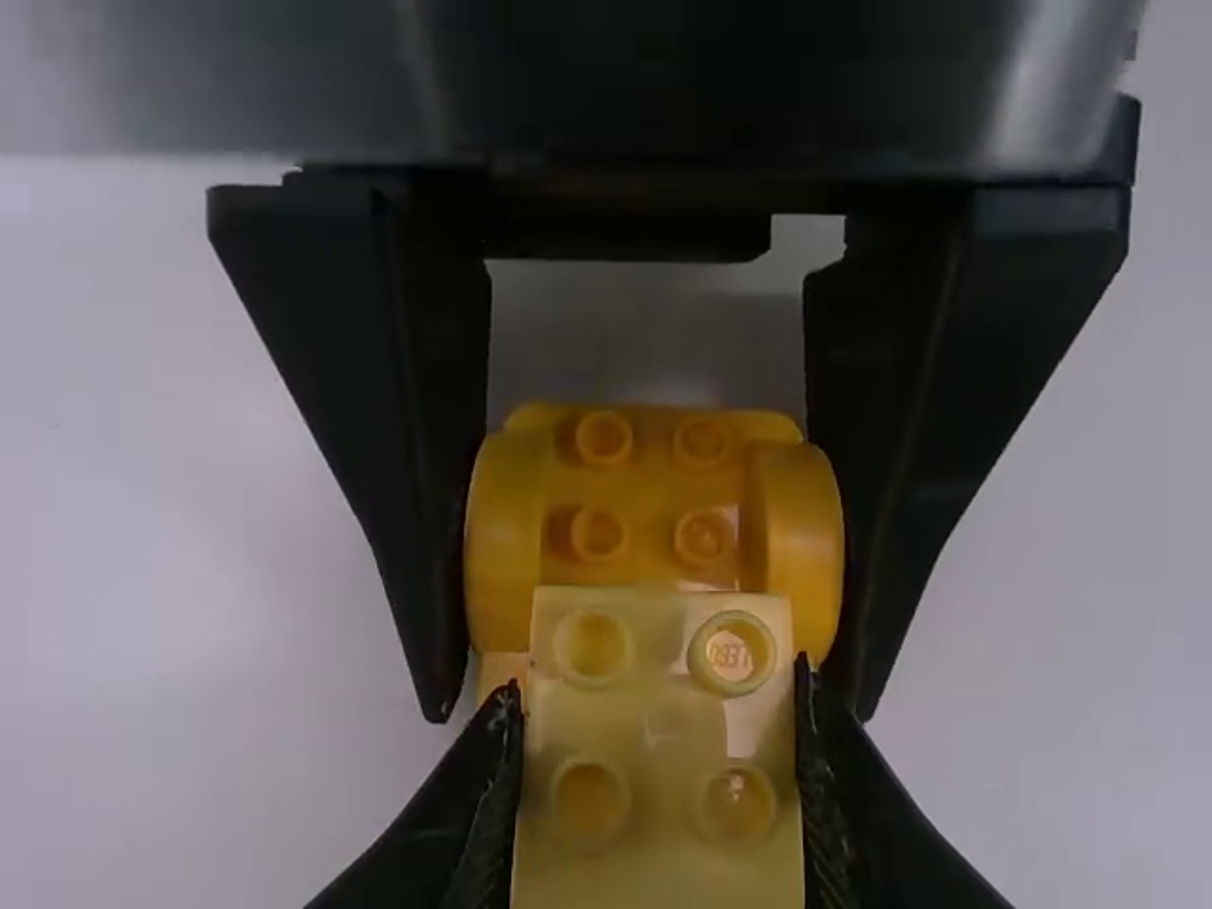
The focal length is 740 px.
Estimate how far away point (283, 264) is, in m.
0.082
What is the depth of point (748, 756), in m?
0.088
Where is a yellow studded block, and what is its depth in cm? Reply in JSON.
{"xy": [654, 497], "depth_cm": 11.0}
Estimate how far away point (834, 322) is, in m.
0.128
